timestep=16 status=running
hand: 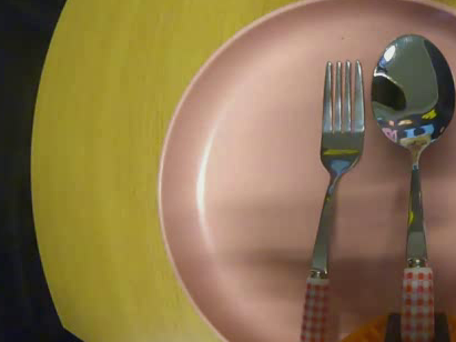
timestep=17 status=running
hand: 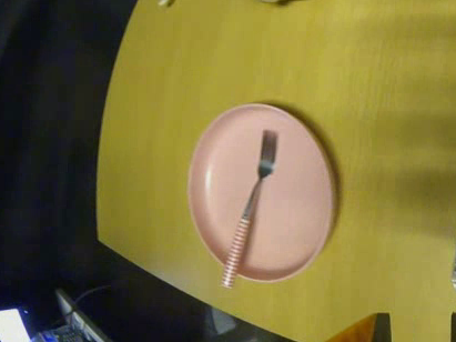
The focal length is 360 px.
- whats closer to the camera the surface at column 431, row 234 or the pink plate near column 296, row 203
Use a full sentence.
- Comparing the surface at column 431, row 234 with the pink plate near column 296, row 203, the nearer to the camera is the surface at column 431, row 234.
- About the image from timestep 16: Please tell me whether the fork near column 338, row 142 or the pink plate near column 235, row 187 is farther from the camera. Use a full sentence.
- Seen from the camera, of the fork near column 338, row 142 and the pink plate near column 235, row 187 the further one is the pink plate.
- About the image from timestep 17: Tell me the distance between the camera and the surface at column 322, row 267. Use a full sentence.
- Relative to the camera, the surface at column 322, row 267 sits at a depth of 36.2 cm.
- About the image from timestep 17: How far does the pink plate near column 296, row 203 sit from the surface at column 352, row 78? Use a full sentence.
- The distance of the surface at column 352, row 78 from the pink plate near column 296, row 203 is about 15.9 cm.
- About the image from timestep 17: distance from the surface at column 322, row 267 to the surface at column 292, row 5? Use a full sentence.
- Taking depth into account, the surface at column 322, row 267 and the surface at column 292, row 5 are 35.6 cm apart.
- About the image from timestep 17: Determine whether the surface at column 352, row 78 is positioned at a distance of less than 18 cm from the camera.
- no
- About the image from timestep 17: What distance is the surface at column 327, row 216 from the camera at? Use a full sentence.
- Measured from the camera, the surface at column 327, row 216 is 34.1 cm away.
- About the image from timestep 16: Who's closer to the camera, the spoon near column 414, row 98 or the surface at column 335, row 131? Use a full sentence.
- From the camera's viewpoint, the closer of the spoon near column 414, row 98 and the surface at column 335, row 131 is the spoon near column 414, row 98.
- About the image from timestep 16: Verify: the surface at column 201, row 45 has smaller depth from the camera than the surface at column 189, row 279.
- no
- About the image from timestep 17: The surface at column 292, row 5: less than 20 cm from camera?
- no
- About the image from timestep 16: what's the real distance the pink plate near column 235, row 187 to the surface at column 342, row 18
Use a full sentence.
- As the crow flies, the pink plate near column 235, row 187 to the surface at column 342, row 18 is 11.7 cm.
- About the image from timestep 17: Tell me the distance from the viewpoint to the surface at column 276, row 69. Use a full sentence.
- The surface at column 276, row 69 appears at a camera distance of 41.7 cm.
